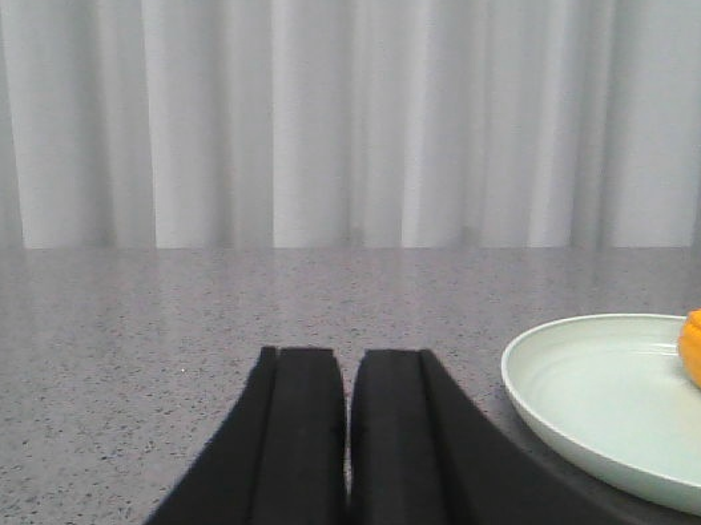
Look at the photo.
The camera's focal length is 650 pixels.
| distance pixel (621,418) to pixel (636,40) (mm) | 482 |
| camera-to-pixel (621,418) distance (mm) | 345 |
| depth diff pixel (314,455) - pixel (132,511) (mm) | -199 |
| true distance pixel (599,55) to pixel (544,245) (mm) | 207 |
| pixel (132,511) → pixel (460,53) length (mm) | 552 |
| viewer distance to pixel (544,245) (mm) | 720 |
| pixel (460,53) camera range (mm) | 679 |
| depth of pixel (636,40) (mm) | 677 |
